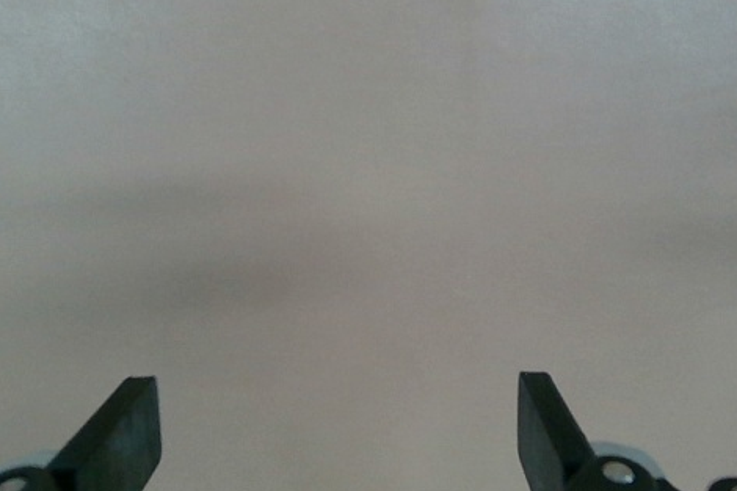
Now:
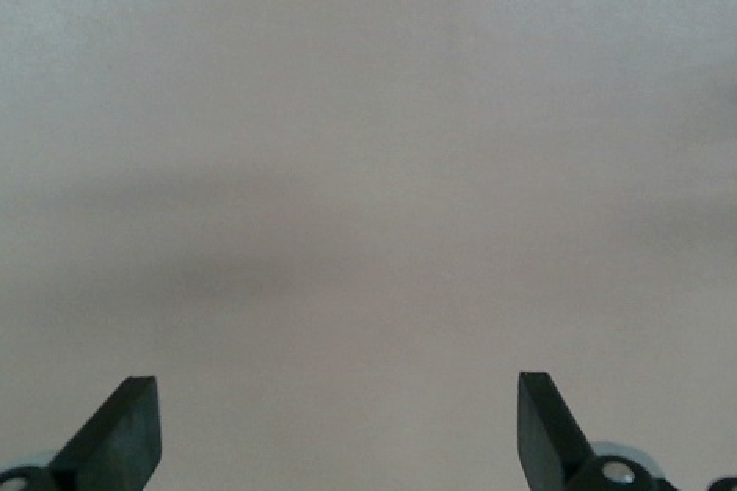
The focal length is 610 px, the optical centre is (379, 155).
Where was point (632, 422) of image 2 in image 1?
[644, 444]
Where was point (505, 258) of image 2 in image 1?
[518, 275]
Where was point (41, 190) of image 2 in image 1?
[54, 201]
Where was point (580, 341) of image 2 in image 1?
[592, 360]
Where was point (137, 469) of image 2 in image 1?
on the gripper
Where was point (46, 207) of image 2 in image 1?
[58, 218]
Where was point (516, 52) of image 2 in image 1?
[531, 70]
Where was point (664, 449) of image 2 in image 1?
[676, 472]
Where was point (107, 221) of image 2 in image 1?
[119, 233]
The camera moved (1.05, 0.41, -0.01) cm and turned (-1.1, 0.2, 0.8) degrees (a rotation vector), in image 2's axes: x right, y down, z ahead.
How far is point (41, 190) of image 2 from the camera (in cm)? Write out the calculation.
Same point in image 1: (54, 201)
Lens distortion: small
Corrected for the turn = (54, 201) rotated by (1.1, -0.2, -0.8) degrees = (52, 194)
Shift in x = 52 - 41 = 11 px
Pixels from centre = 52 - 379 = -327 px
Depth = (focal length · move right - pixels from centre · move ahead) / shift = (610 · 1.05 - (-327) · (-0.01)) / 11 = (640.5 - 3.27) / 11 = 637.23 / 11 = 57.9 cm
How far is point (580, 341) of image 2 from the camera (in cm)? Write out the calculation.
Same point in image 1: (592, 360)
Lens distortion: small
Corrected for the turn = (592, 360) rotated by (1.1, -0.2, -0.8) degrees = (591, 344)
Shift in x = 591 - 580 = 11 px
Pixels from centre = 591 - 379 = 212 px
Depth = (focal length · move right - pixels from centre · move ahead) / shift = (610 · 1.05 - 212 · (-0.01)) / 11 = (640.5 - (-2.12)) / 11 = 642.62 / 11 = 58.4 cm
